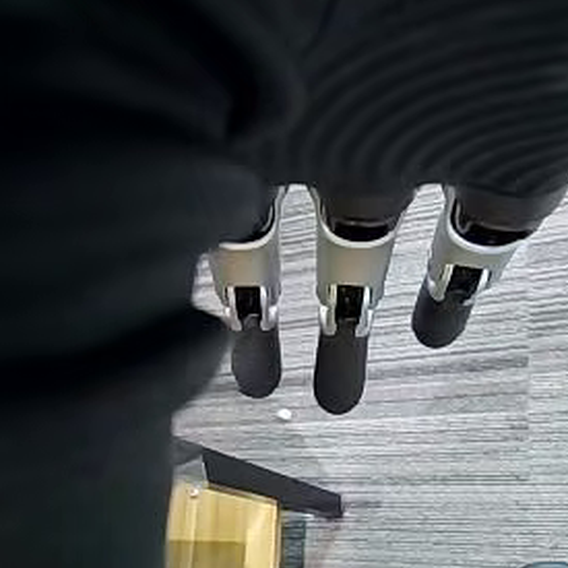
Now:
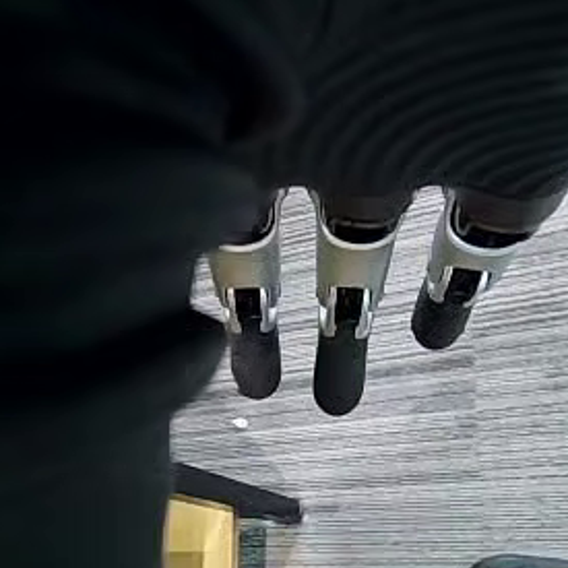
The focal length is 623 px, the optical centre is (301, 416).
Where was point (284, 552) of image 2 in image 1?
[323, 546]
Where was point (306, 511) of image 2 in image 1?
[348, 506]
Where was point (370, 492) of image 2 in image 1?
[414, 490]
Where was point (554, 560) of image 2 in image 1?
out of view
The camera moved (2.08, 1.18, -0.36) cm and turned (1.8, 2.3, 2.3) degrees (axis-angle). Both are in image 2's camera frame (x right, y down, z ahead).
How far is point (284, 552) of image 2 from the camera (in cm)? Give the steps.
In image 1: (323, 546)
Lens distortion: small
With the camera's turn undone = (323, 546) rotated by (-1.8, -2.3, -2.3) degrees = (304, 566)
Shift in x = 304 - 284 = 20 px
Pixels from centre = 304 - 301 = 3 px
Depth = (focal length * move right - pixels from centre * move ahead) / shift = (623 * 2.08 - 3 * (-0.36)) / 20 = (1295.84 - (-1.08)) / 20 = 1296.92 / 20 = 64.8 cm
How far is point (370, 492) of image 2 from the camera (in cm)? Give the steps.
In image 1: (414, 490)
Lens distortion: small
With the camera's turn undone = (414, 490) rotated by (-1.8, -2.3, -2.3) degrees = (392, 505)
Shift in x = 392 - 370 = 22 px
Pixels from centre = 392 - 301 = 91 px
Depth = (focal length * move right - pixels from centre * move ahead) / shift = (623 * 2.08 - 91 * (-0.36)) / 22 = (1295.84 - (-32.76)) / 22 = 1328.6 / 22 = 60.4 cm
